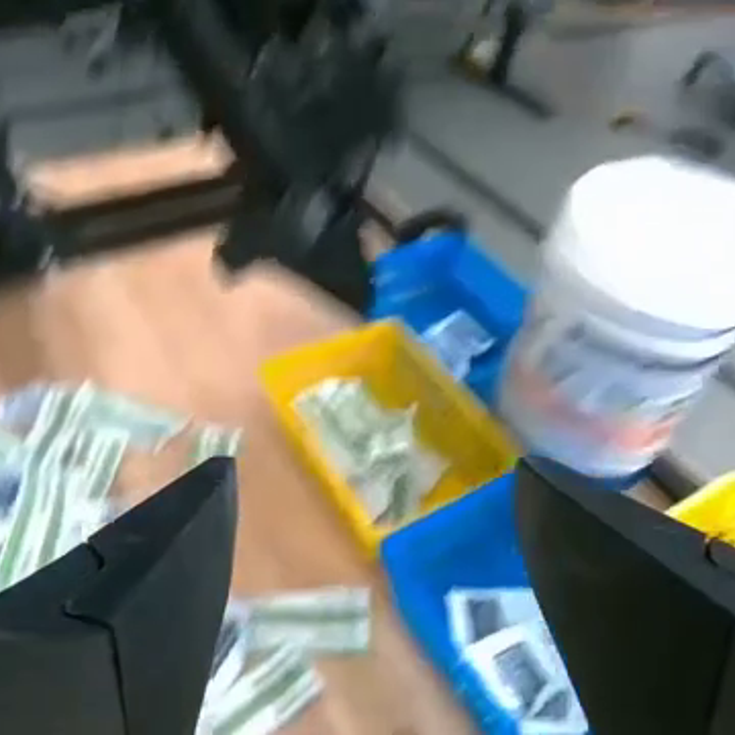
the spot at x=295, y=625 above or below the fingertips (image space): below
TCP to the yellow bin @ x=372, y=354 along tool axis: 367 mm
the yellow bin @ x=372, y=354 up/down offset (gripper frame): 108 mm down
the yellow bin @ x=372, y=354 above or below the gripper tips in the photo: above
